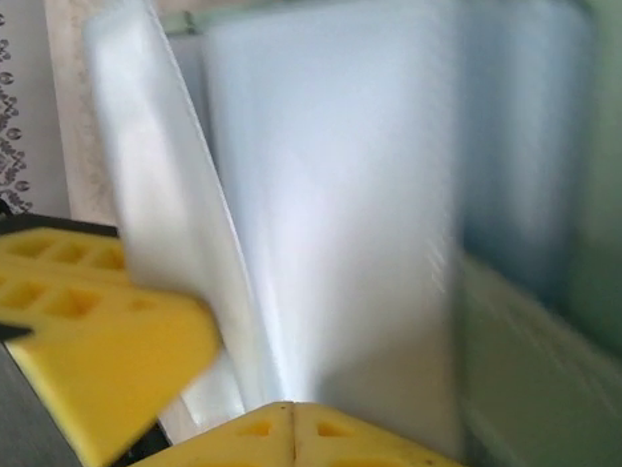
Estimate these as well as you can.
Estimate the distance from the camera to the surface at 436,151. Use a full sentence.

The surface at 436,151 is at a depth of 0.088 metres.

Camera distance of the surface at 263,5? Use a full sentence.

The range from the camera to the surface at 263,5 is 0.143 metres.

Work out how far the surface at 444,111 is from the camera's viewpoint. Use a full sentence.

The camera is separated from the surface at 444,111 by 0.086 metres.

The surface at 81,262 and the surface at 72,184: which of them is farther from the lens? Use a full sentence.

Between the surface at 72,184 and the surface at 81,262, the one that lies farther from the camera is the surface at 72,184.

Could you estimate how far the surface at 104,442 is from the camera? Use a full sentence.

The camera depth at the surface at 104,442 is 0.107 metres.

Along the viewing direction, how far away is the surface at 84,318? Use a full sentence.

The surface at 84,318 has a depth from the camera of 0.106 metres.

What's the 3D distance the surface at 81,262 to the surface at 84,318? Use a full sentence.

The direct distance between the surface at 81,262 and the surface at 84,318 works out to 0.023 metres.

